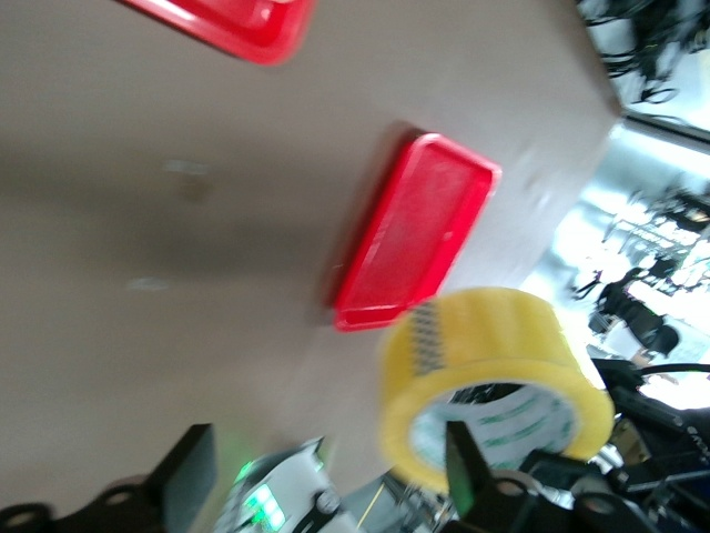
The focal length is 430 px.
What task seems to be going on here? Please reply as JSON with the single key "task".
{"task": "handling a roll of tape, possibly to move it to or from a tray"}
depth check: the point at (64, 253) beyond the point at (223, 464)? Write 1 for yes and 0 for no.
0
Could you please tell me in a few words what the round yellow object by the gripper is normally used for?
Sticking or sealing things
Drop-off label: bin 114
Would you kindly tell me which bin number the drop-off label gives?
The drop-off label gives bin 114.
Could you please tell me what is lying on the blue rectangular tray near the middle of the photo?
The rectangular tray near the middle is actually red, and nothing appears to be lying on it.
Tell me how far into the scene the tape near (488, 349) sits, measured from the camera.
I'd say 187 millimeters.
